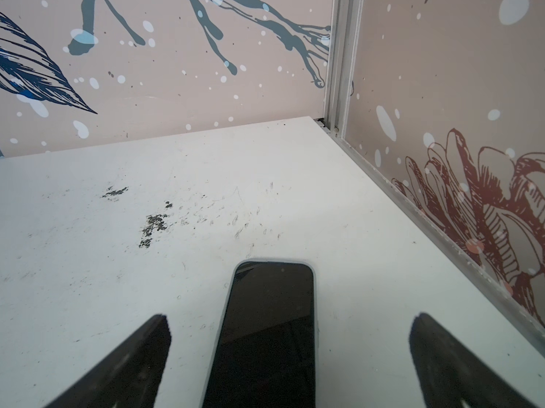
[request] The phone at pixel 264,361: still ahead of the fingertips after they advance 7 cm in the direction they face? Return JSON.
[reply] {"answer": false}
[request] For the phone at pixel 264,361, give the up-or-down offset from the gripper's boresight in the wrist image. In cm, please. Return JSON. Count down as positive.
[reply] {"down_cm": 9.0}
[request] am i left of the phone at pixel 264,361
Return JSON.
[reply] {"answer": false}
